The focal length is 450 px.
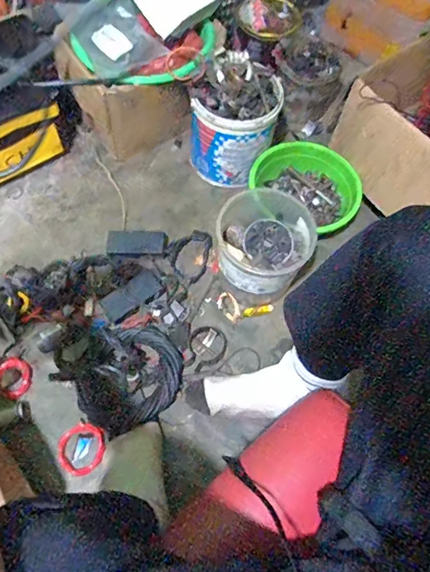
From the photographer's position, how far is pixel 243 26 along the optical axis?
3.371 feet

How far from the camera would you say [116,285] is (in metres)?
0.88

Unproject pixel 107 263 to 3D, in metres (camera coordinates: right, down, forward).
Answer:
(-0.213, -0.044, 0.890)

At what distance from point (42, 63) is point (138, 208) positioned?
340mm

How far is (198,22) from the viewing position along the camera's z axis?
0.90 meters

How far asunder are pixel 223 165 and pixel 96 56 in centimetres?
31.6

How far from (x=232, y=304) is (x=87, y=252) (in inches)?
12.13

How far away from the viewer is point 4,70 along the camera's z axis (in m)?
0.85

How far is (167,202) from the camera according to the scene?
104.3cm

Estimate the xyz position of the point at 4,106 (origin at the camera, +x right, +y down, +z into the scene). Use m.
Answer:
(-0.413, -0.353, 0.879)

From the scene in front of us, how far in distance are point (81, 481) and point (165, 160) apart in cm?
69.1

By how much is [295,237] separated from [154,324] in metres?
0.30

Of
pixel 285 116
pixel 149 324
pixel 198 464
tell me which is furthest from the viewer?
pixel 285 116

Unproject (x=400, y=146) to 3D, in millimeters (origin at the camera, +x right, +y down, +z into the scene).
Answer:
(344, -260, 834)

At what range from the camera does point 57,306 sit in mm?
843

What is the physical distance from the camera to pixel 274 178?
0.99 meters

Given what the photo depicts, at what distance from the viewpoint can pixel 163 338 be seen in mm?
822

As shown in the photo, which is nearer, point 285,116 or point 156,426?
point 156,426

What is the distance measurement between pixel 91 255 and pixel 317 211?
18.63 inches

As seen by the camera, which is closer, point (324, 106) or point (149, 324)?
point (149, 324)

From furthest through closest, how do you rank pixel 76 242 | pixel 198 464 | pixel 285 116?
pixel 285 116 > pixel 76 242 > pixel 198 464

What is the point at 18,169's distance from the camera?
0.96 meters

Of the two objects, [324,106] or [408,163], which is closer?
[408,163]
